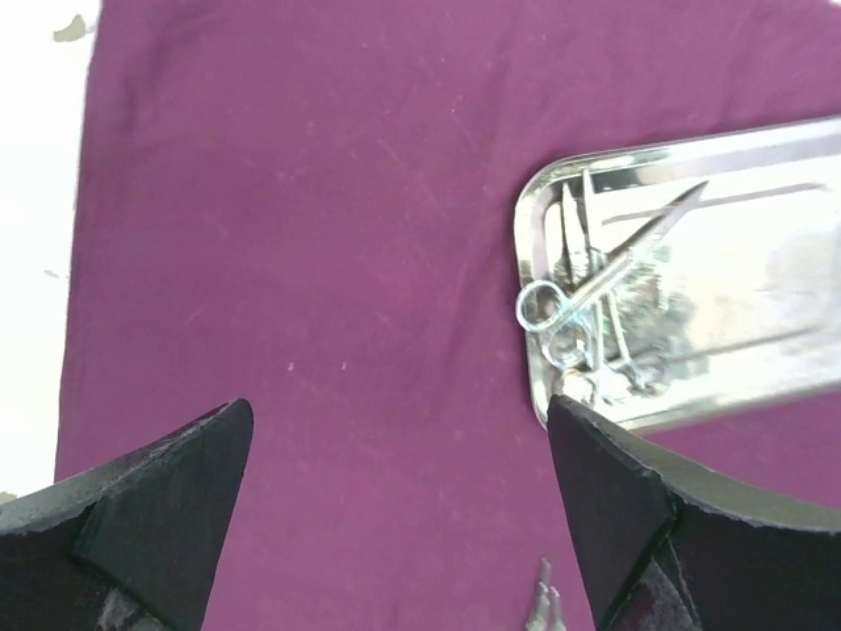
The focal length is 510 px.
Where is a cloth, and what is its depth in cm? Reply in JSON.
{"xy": [305, 170], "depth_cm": 25.9}
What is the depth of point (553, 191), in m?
0.275
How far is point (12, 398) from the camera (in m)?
0.263
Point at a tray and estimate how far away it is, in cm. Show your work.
Position in the image: (737, 321)
Opposite edges: (671, 143), (713, 415)
Size in the image = √((713 - 671)² + (415 - 143)²) = 275 px
Real size ≈ 16.9 cm
Distance = focal length · real size / size in the image = 510 · 16.9 / 275 = 31.3 cm
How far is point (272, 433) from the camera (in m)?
0.286
